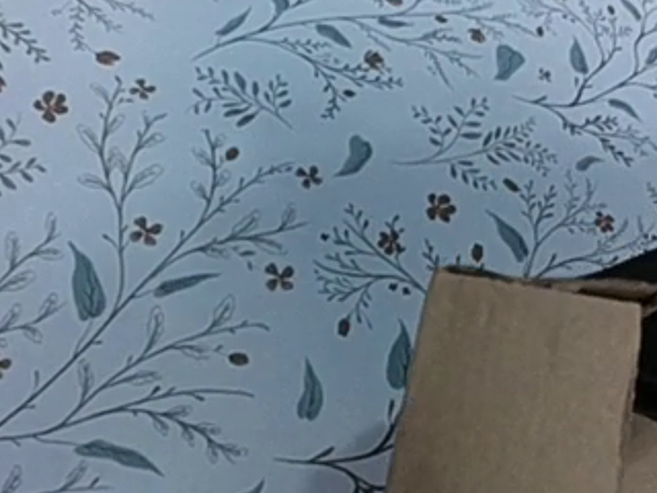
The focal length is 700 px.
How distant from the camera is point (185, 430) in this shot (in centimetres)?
27.3

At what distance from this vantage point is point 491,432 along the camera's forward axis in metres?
0.140

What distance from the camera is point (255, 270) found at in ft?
1.015

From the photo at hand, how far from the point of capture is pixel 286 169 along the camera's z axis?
334 mm

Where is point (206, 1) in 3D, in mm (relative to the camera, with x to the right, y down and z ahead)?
(-68, -133, 362)

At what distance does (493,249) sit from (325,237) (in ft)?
0.290

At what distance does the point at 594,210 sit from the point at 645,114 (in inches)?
4.09

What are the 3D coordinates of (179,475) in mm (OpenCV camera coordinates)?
(-60, 91, 265)

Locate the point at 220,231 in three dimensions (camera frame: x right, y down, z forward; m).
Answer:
(-0.048, -0.007, 0.311)

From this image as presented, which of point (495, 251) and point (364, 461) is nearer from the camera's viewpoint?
point (364, 461)

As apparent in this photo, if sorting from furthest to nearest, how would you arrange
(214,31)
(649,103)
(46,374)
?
1. (649,103)
2. (214,31)
3. (46,374)

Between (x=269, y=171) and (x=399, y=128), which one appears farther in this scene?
(x=399, y=128)

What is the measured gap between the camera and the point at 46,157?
302 millimetres

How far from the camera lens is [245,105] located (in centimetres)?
34.2

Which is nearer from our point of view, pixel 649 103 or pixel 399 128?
pixel 399 128

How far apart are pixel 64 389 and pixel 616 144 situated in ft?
1.120

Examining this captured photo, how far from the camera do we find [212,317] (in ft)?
0.966

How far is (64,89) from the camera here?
317mm

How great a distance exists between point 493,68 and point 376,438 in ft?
0.762

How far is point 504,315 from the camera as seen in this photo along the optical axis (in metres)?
0.150

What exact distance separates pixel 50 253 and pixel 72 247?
0.034 ft

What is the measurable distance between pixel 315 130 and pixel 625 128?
0.686ft

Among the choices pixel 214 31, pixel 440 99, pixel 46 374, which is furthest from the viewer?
pixel 440 99
